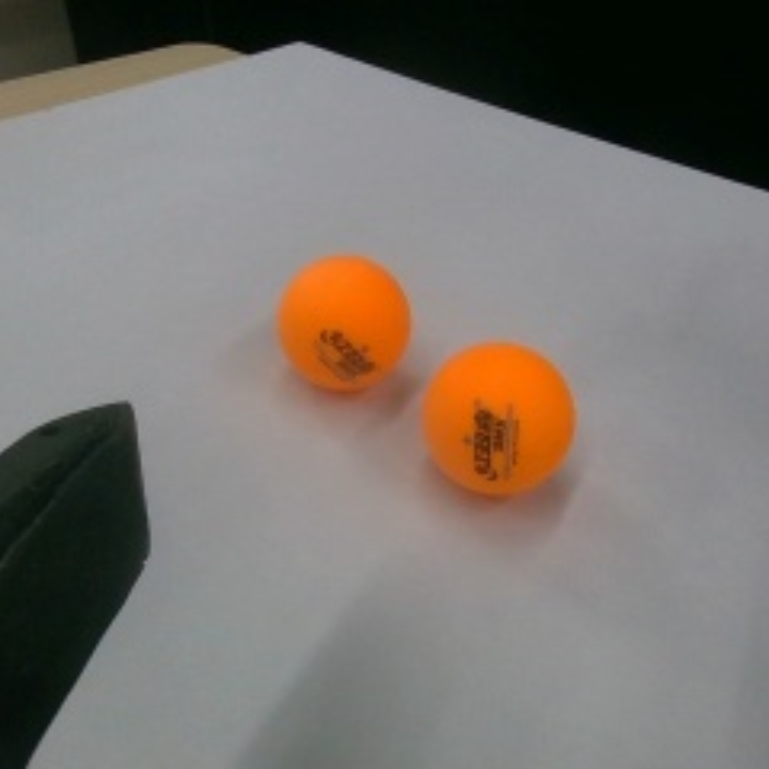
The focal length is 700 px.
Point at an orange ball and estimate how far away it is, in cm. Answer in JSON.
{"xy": [498, 414], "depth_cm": 16.7}
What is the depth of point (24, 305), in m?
0.231
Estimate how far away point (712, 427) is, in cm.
22.4
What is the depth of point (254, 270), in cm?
26.2
